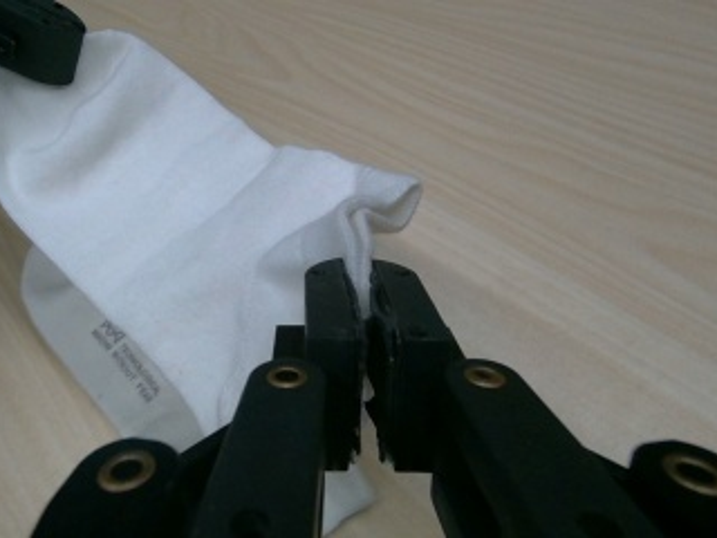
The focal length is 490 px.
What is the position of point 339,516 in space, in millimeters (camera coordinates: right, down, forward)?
(-6, 78, 153)

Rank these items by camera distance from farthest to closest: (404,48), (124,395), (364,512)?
(404,48) > (124,395) > (364,512)

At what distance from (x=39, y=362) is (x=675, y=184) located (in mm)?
280

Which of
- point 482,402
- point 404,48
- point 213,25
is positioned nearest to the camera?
point 482,402

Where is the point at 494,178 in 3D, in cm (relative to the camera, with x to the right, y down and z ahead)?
(6.1, -4.2, 22.9)

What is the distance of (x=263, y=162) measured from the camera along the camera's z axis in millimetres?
171

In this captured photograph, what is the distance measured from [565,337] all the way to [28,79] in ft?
0.711

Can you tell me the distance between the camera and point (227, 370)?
0.393ft

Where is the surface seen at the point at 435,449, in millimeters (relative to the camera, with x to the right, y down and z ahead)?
(12, 28, 76)

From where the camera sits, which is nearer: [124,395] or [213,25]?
[124,395]

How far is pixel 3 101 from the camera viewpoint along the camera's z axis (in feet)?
0.515

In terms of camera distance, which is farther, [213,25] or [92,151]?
[213,25]

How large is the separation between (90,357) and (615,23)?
1.045 feet

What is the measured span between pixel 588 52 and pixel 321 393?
0.277 meters

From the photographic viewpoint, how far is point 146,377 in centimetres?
17.6

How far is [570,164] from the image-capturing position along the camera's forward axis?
0.756 feet

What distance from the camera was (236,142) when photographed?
0.575ft

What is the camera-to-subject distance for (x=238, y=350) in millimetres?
121

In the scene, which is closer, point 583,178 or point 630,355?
point 630,355

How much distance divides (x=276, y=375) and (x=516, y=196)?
0.179 metres

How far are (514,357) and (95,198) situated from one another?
0.532ft

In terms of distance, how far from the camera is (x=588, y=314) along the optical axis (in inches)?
7.47

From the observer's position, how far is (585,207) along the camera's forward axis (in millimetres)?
217
